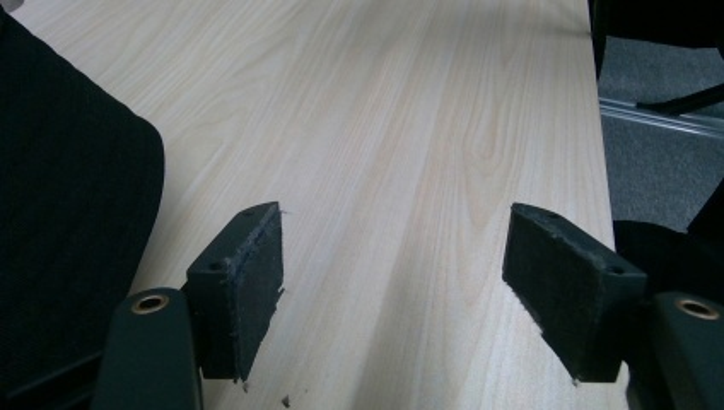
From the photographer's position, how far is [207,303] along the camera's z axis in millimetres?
68

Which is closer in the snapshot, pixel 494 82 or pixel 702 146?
pixel 494 82

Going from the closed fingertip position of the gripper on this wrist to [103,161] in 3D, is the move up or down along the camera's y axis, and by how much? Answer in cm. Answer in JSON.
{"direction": "up", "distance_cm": 2.3}

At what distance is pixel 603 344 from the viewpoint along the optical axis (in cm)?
7.1

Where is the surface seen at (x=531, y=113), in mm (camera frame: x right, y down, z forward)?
(116, -61, 249)

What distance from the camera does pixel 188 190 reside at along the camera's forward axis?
0.680ft

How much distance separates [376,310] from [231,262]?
109mm

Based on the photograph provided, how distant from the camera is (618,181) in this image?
1.089m

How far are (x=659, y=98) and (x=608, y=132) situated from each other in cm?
32.4

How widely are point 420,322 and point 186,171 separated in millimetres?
156

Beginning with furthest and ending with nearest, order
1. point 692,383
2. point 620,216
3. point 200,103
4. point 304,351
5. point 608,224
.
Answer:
1. point 620,216
2. point 200,103
3. point 608,224
4. point 304,351
5. point 692,383

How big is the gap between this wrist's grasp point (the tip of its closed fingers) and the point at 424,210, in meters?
0.090

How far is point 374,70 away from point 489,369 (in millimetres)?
213

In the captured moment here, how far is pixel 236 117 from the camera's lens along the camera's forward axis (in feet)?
0.802

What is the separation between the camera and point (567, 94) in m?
0.262

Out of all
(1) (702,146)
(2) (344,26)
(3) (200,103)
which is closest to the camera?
(3) (200,103)

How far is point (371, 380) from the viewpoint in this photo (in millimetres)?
149

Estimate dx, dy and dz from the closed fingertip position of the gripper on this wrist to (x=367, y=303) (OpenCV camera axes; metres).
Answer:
(-0.007, 0.039, 0.057)

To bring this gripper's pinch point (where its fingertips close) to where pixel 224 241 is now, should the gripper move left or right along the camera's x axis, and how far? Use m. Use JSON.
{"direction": "left", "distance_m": 0.039}

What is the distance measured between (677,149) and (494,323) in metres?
1.402

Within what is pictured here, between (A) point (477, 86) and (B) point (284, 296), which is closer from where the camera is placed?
(B) point (284, 296)

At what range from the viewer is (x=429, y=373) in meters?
0.151

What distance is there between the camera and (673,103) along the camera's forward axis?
1.250m

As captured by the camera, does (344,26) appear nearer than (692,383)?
No

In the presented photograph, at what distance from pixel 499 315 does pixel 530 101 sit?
16.2cm

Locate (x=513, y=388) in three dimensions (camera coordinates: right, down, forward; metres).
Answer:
(0.062, 0.074, 0.148)

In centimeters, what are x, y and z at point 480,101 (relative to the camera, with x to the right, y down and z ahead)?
(8.3, -7.1, 25.5)
